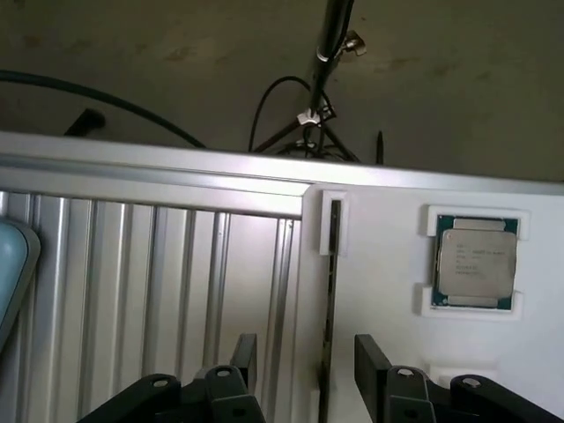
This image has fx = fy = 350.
camera-to-square processor at [477, 247] distance (centimetres): 19.3
the square processor at [477, 247] width across (centimetres): 4.4
